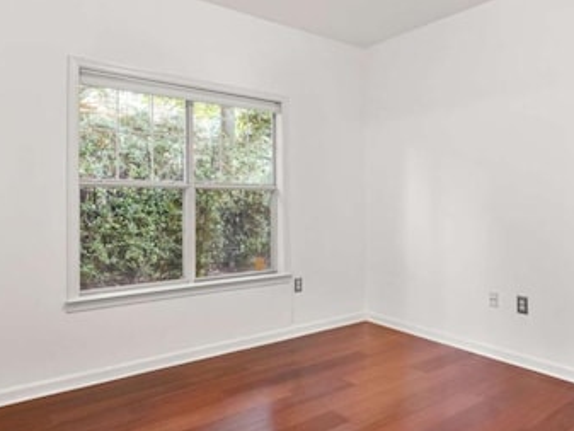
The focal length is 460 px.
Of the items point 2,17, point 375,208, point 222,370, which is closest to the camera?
point 2,17

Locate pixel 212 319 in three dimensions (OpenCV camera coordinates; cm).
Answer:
(-56, 78, 352)

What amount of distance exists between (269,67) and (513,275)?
98.5 inches

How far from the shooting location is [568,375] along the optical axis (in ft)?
9.68

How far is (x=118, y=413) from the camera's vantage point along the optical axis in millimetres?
2614

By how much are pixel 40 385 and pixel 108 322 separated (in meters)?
0.50

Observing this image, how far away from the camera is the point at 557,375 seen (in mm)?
3002

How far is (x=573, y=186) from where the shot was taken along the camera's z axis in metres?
2.92

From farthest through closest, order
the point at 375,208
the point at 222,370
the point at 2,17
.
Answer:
the point at 375,208 > the point at 222,370 > the point at 2,17

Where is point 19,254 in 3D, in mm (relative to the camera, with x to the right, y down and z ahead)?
(-1551, 222, 2748)

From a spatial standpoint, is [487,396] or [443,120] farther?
[443,120]

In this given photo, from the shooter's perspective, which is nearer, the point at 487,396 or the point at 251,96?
the point at 487,396

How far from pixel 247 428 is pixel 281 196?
1954 mm

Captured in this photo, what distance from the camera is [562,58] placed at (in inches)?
116

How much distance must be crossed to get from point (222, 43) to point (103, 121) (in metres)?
1.10

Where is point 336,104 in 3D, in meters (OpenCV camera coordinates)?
(0.47, -1.05, 4.25)

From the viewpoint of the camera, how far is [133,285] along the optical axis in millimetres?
3262

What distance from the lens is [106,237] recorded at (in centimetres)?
315

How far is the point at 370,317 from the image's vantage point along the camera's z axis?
446 centimetres

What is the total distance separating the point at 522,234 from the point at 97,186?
294cm

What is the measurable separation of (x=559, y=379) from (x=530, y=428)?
83cm

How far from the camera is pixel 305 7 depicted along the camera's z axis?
3506 millimetres

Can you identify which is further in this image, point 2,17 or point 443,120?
point 443,120
